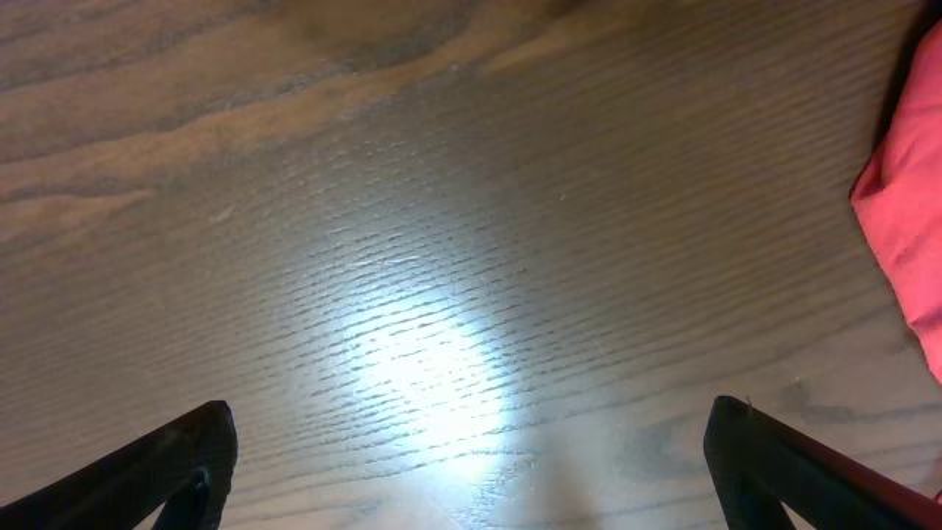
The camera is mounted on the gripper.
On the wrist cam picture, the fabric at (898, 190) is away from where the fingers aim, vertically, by 1.8 cm up.
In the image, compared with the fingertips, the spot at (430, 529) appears lower.
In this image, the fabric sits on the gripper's right.
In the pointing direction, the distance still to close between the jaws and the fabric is 11.8 cm.
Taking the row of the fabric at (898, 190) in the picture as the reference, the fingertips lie below it.
